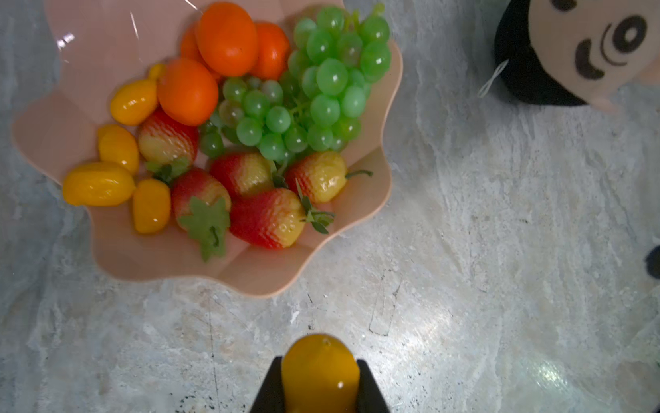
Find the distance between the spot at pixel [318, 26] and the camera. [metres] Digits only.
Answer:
0.183
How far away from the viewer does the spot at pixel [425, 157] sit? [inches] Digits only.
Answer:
10.5
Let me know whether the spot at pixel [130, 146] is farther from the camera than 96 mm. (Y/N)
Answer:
Y
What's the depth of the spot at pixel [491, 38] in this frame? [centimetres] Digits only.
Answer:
29.3
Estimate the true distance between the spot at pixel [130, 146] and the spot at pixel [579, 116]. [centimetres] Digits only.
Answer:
41.9
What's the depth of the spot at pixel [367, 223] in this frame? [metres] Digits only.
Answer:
0.251
